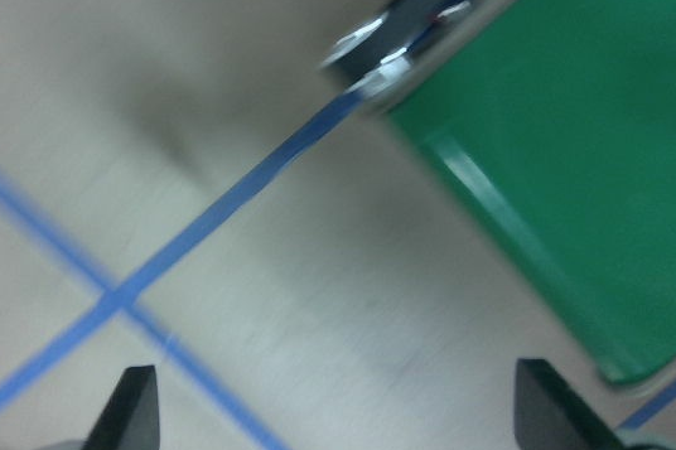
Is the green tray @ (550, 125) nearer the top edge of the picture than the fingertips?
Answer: Yes.
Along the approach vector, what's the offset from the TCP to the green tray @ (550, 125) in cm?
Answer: 7.9 cm.
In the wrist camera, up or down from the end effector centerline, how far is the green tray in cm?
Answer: 6.5 cm up.
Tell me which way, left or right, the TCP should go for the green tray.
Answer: Right.
